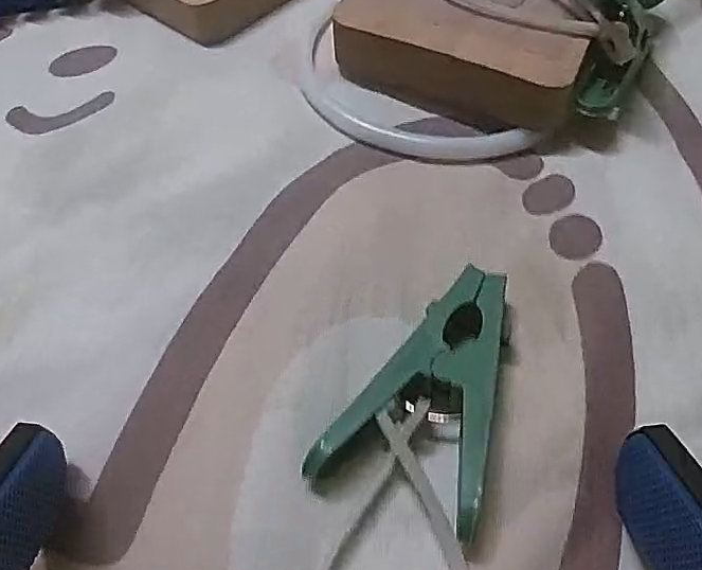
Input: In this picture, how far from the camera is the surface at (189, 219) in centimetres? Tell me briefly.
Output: Close to 14.6 centimeters.
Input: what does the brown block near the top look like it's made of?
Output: wood, by the look of it
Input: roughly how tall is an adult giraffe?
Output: usually somewhere around 4.5 to 5.5 metres tall.
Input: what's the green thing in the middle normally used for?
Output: it's a peg, usually used to clip washing onto a line.
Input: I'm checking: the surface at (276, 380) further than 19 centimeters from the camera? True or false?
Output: False
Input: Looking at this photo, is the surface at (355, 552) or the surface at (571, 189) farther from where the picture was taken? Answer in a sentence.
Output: The surface at (571, 189) is farther.
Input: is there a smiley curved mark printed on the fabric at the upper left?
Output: yes, there is
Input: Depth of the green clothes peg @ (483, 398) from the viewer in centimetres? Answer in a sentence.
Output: I'd estimate 11.1 centimeters.
